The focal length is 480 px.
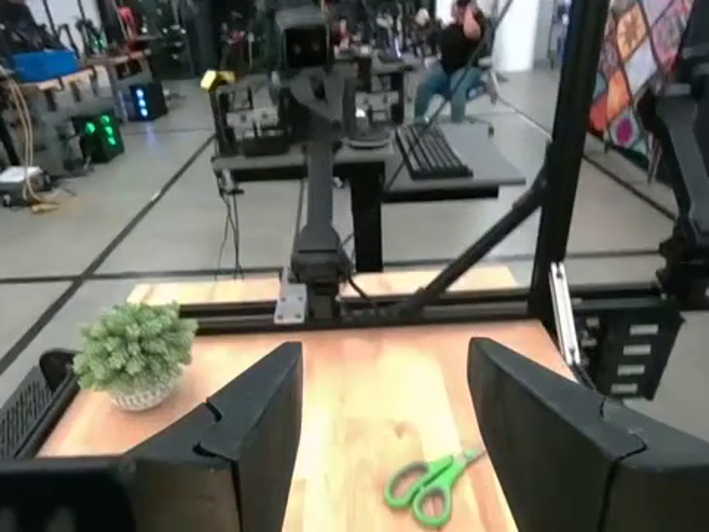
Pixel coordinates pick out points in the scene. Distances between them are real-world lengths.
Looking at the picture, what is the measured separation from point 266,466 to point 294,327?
0.737 metres

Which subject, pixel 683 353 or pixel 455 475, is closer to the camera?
pixel 455 475

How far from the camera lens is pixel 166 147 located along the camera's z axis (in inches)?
205.57

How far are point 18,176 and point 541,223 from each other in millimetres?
4750

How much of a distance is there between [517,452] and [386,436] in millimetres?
551

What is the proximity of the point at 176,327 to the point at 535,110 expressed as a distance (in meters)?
4.986

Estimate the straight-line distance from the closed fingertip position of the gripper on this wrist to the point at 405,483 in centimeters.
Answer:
49.0

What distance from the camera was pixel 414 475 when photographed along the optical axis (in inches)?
21.64

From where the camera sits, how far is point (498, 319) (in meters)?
0.810

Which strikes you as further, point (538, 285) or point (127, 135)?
point (127, 135)

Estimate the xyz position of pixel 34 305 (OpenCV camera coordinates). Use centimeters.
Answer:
(-175.5, 21.4, 254.9)

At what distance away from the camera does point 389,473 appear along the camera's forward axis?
0.554 meters

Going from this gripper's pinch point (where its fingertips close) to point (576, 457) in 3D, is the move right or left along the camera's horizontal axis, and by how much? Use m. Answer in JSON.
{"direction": "right", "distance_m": 0.024}

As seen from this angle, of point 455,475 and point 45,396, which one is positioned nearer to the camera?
point 455,475

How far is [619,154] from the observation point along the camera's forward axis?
4.250 metres

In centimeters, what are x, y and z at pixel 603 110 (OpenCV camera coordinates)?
(221.6, -139.0, 431.8)

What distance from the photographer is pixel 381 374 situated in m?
0.703

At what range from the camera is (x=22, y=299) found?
8.580 feet

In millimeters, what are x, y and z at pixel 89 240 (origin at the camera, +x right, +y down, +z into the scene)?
(-1861, -181, 3284)

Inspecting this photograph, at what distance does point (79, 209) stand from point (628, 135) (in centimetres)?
456.9

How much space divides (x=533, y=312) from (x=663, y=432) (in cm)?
79.0

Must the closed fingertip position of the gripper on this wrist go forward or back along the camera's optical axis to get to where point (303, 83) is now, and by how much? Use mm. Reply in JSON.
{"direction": "forward", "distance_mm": 339}

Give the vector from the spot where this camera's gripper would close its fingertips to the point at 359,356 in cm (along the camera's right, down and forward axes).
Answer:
(0.0, 12.1, 63.3)

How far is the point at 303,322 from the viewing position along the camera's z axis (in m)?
0.799

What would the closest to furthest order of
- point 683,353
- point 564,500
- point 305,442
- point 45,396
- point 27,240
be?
1. point 564,500
2. point 305,442
3. point 45,396
4. point 683,353
5. point 27,240

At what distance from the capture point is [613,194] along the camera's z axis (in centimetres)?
359.0

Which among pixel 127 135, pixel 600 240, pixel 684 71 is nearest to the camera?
pixel 684 71
